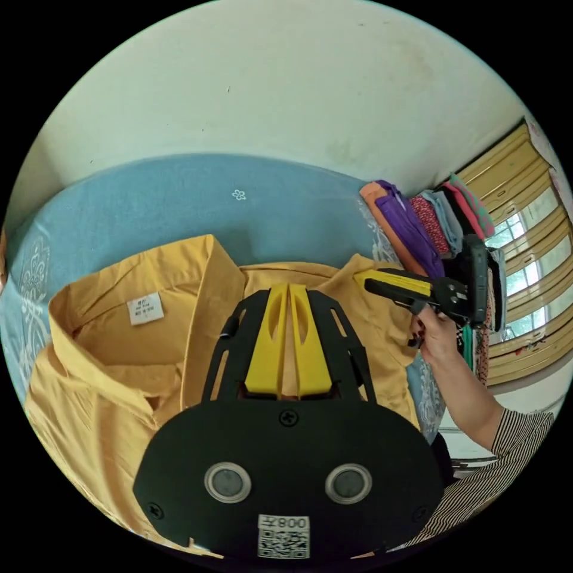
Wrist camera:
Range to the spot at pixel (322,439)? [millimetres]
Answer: 40mm
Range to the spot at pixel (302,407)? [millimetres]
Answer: 50mm
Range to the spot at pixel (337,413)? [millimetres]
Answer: 47mm
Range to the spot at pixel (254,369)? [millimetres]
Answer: 68mm
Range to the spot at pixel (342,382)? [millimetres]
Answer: 62mm
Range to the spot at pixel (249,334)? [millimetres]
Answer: 83mm
